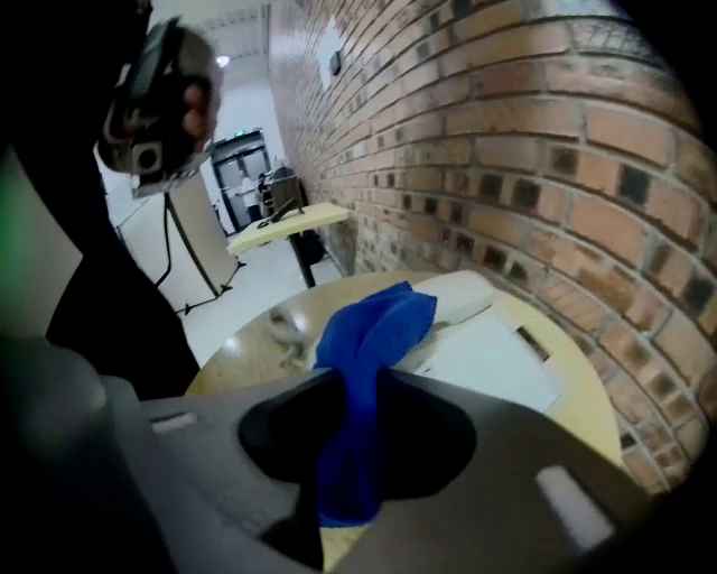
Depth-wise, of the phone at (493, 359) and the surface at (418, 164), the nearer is the phone at (493, 359).
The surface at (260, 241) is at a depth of seventy centimetres.
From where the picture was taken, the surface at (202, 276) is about one hundred fifty-nine centimetres away.
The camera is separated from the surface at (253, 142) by three hundred fifty-five centimetres.
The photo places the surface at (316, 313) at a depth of twenty-nine centimetres.
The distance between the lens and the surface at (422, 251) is forty-seven centimetres.
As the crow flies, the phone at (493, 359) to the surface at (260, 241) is eighty-six centimetres.
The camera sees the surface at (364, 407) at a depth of nine centimetres.
